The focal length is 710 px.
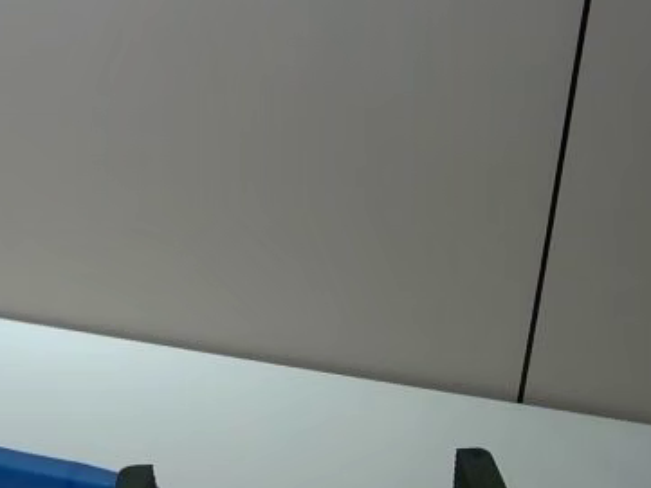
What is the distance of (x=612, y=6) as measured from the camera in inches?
19.00

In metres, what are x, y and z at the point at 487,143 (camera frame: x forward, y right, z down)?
(0.527, 0.117, -0.072)

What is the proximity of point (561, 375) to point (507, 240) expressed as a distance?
0.12 meters

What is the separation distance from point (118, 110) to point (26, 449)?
276 mm

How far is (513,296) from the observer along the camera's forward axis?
0.56m

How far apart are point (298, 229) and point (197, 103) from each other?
128mm

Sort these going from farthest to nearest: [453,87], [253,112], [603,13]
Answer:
[253,112]
[453,87]
[603,13]

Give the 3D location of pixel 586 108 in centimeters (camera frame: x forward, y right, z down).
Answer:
(50.5, 17.9, -9.2)

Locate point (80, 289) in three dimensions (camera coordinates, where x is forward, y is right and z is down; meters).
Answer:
(0.642, -0.226, 0.042)

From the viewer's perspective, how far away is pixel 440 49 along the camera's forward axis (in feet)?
1.69

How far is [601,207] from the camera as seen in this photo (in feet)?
1.72

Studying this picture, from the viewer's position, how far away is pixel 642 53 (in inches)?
19.16

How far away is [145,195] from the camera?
0.60 m

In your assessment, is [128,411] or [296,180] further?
[296,180]

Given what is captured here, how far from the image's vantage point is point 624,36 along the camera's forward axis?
486 millimetres

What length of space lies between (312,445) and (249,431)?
4.9 centimetres

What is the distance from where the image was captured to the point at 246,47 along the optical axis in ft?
1.78

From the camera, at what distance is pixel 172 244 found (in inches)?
23.94

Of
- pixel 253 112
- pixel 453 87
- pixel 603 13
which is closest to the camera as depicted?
pixel 603 13

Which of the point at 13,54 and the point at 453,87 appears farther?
the point at 13,54

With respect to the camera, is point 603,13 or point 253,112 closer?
point 603,13

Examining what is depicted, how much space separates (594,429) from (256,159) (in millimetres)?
332
